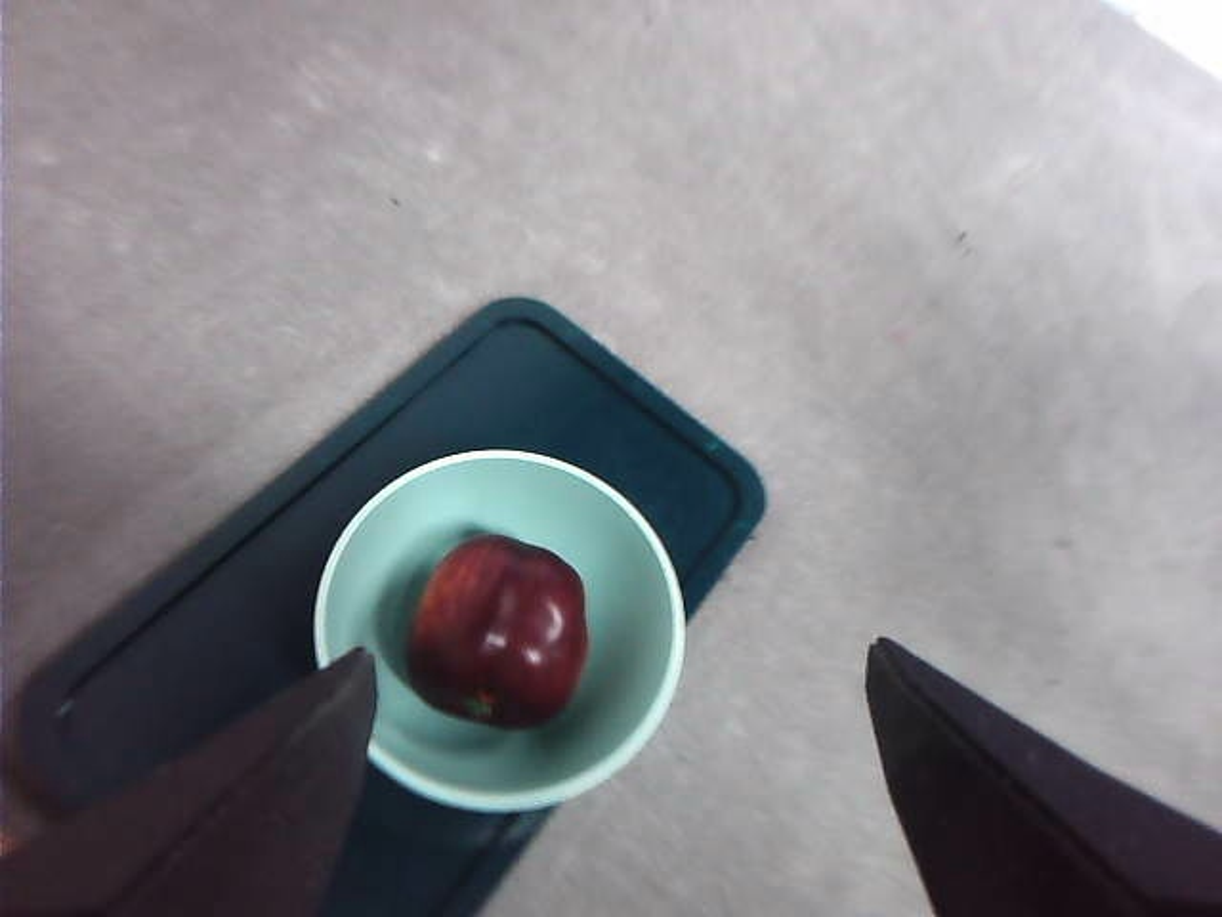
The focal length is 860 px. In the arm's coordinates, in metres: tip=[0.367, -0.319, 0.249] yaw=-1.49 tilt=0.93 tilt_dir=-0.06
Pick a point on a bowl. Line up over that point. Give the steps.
Bowl: at (531, 497)
Spot straight below the gripper: (517, 870)
Offset right in the image ≈ -0.006 m
Offset up in the image ≈ 0.122 m
Image right, in the arm's axes = (cos(yaw), sin(yaw)) = (cos(-1.49), sin(-1.49)) = (0.081, -0.997)
Image up, in the arm's axes = (-sin(yaw), cos(yaw)) = (0.997, 0.081)
Move = offset right · image right + offset up · image up = -0.006 · (0.081, -0.997) + 0.122 · (0.997, 0.081) = (0.121, 0.016) m
Goal = tip + move = (0.367, -0.319) + (0.121, 0.016) = (0.488, -0.303) m
Distance to move = √(0.121² + 0.016²) = 0.122 m
Lined up to begin with (within 0.02 m)? 0.122 ≥ 0.02, so no
